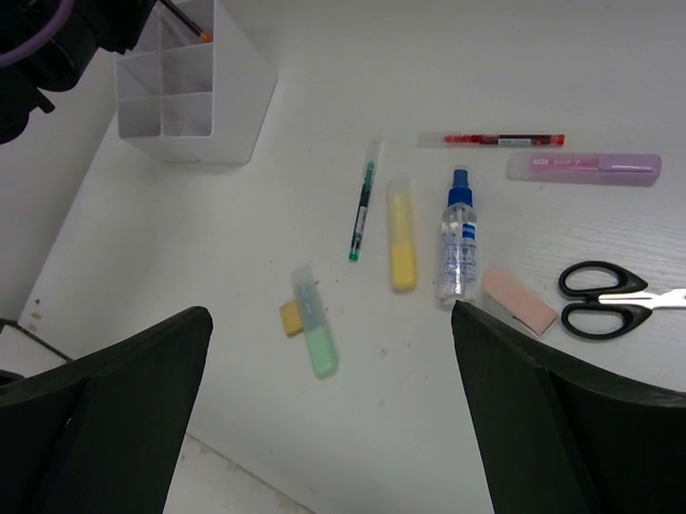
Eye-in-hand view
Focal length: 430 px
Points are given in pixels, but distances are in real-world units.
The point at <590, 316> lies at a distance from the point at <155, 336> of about 33.7 cm.
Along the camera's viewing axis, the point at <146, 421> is 10.2 cm out.
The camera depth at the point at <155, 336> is 11.0 cm.
